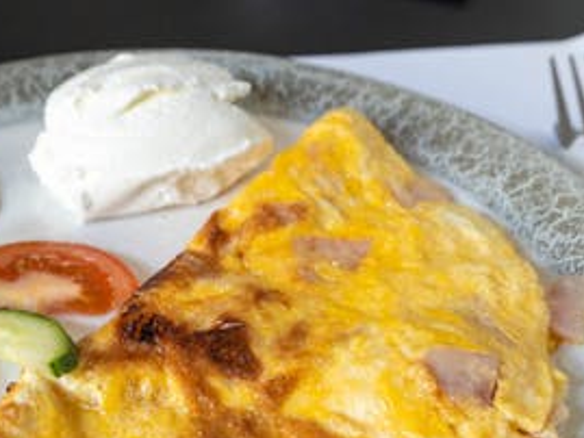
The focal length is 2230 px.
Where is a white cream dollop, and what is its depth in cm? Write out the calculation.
Position in the image: (146, 135)
Opposite edges: (29, 155), (259, 122)
Size in pixels = sqrt((259 - 29)**2 + (155 - 122)**2) = 232 px
Physical size ~ 7.1 cm
Distance = focal length * physical size / size in pixels = 2230 * 7.1 / 232 = 68.2 cm
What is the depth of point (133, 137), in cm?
67.1
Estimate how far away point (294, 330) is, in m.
0.60
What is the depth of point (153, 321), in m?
0.61
